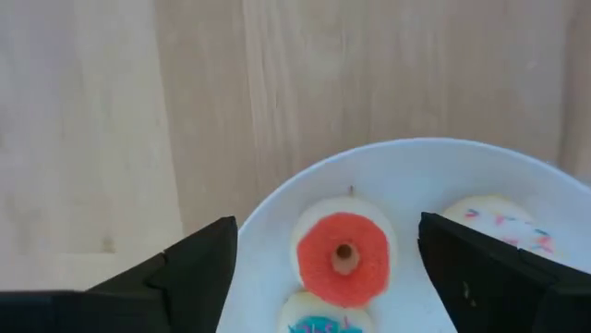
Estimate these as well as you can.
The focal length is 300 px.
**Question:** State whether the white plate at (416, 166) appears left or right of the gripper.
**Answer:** Right.

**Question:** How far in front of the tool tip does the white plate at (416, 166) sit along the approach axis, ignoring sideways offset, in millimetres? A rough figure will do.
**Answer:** ~31 mm.

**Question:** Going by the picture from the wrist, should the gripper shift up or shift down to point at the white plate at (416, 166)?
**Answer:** Up.

